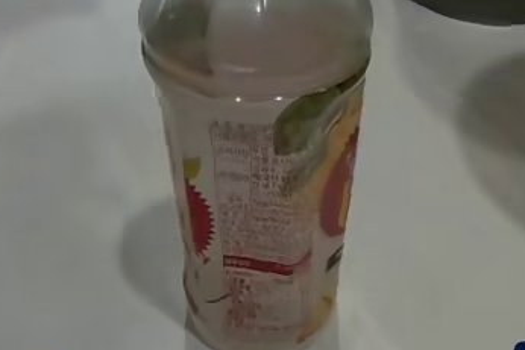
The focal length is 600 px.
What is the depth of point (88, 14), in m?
0.453
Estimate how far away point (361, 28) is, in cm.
16.1
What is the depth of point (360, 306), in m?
0.277
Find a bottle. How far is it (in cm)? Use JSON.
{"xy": [255, 37], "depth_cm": 14.7}
